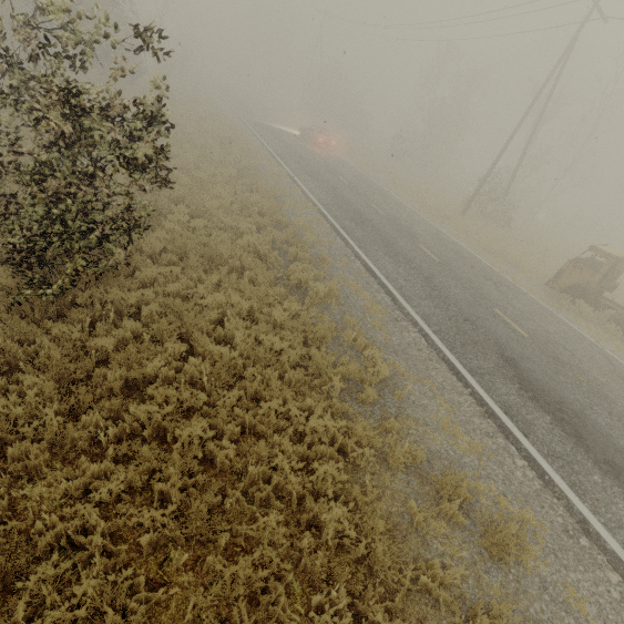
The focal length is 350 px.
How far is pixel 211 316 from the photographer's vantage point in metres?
8.03

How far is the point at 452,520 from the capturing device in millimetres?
5347

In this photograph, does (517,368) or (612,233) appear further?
(612,233)

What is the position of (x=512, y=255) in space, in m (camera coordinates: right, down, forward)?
(10.99, -3.07, 19.36)

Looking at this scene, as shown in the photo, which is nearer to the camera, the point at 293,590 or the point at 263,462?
the point at 293,590

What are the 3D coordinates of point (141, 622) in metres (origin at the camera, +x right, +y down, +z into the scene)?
(-1.78, 3.24, 3.58)

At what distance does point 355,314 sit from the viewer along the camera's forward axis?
9870mm

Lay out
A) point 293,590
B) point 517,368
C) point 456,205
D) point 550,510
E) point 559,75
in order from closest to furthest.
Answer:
1. point 293,590
2. point 550,510
3. point 517,368
4. point 559,75
5. point 456,205

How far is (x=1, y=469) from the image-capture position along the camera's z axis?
4578mm

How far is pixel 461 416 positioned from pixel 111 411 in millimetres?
6639

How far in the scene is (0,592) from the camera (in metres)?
3.61

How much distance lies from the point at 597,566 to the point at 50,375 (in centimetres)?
894

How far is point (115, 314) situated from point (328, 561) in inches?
242

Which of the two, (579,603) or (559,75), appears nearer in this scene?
(579,603)

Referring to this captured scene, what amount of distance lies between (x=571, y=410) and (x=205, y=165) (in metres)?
16.7

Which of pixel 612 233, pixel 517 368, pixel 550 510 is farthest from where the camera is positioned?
pixel 612 233

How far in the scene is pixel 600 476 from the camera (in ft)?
22.0

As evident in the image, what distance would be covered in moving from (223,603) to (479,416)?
6.02 m

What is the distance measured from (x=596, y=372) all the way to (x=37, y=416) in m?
13.4

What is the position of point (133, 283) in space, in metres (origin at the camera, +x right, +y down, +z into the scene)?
(-4.03, -0.64, 8.15)

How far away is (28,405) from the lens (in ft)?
16.6

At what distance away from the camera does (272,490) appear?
5.18 meters

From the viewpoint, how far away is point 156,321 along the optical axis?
23.0ft
